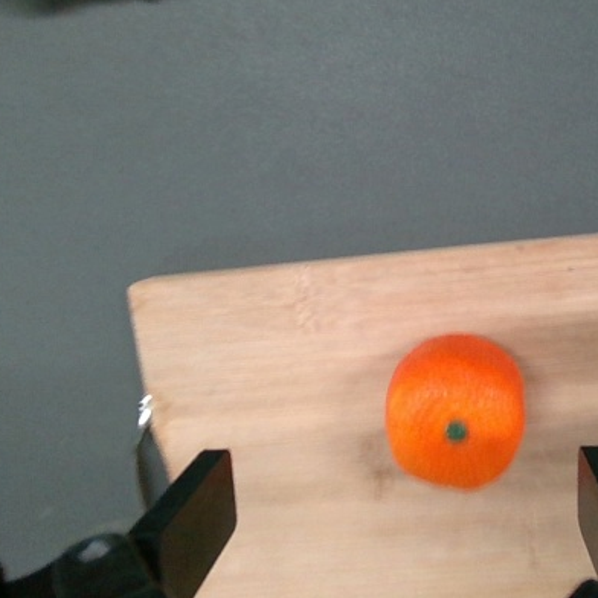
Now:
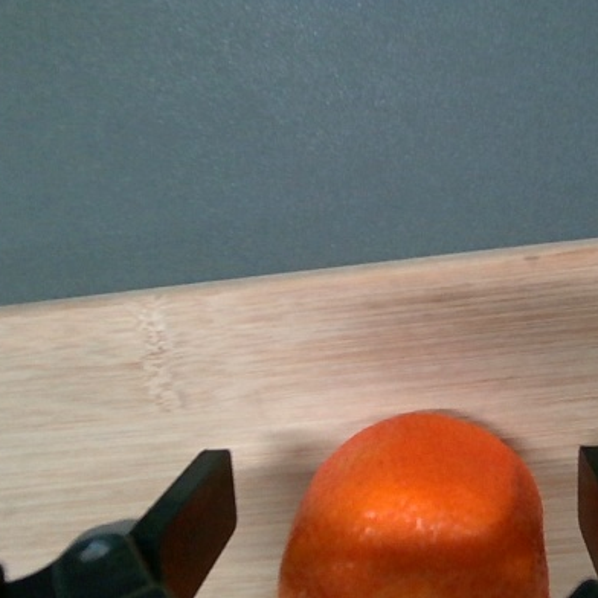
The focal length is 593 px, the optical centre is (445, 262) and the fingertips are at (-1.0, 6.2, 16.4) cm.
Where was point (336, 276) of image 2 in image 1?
[408, 256]
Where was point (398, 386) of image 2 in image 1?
[443, 320]
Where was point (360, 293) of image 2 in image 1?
[422, 266]
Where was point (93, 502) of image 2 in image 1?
[261, 387]
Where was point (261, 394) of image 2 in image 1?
[363, 323]
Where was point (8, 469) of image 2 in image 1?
[213, 366]
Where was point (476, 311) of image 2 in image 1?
[488, 278]
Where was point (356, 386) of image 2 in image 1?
[418, 320]
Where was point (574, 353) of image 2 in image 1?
[543, 302]
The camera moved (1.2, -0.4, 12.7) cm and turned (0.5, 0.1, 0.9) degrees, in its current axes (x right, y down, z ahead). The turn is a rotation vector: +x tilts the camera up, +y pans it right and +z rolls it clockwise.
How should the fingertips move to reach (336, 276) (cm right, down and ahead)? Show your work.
Same point in image 1: (408, 256)
Lens distortion: small
With the camera's turn undone = (408, 256) rotated by (-0.5, -0.1, -0.9) degrees = (407, 262)
Shift in x = 407 - 336 = 71 px
Pixels from centre = 407 - 445 = -38 px
Depth = (focal length * move right - pixels from centre * move ahead) / shift = (593 * 1.2 - (-38) * 12.7) / 71 = (711.6 - (-482.6)) / 71 = 1194.2 / 71 = 16.8 cm
Right of the camera = (x - centre x) * depth / focal length = (336 - 445) * 16.8 / 593 = -3.1 cm
Down from the camera = (y - centre y) * depth / focal length = (276 - 262) * 16.8 / 593 = 0.4 cm
Offset = (right, down, depth) - fingertips = (-3.1, 0.4, 16.8) - (-1.0, 6.2, 16.4) = (-2.1, -5.8, 0.4) cm
Between the fingers? no
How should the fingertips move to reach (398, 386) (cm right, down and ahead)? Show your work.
Same point in image 1: (443, 320)
Lens distortion: small
With the camera's turn undone = (443, 320) rotated by (-0.5, -0.1, -0.9) degrees = (443, 325)
Shift in y = 325 - 386 = -61 px
Pixels from centre = 325 - 262 = 63 px
Depth = (focal length * move down - pixels from centre * move ahead) / shift = (593 * (-0.4) - 63 * 12.7) / (-61) = (-237.2 - 800.1) / (-61) = -1037.3 / (-61) = 17.0 cm
Right of the camera = (x - centre x) * depth / focal length = (398 - 445) * 17.0 / 593 = -1.3 cm
Down from the camera = (y - centre y) * depth / focal length = (386 - 262) * 17.0 / 593 = 3.6 cm
Offset = (right, down, depth) - fingertips = (-1.3, 3.6, 17.0) - (-1.0, 6.2, 16.4) = (-0.3, -2.6, 0.6) cm
Between the fingers? no
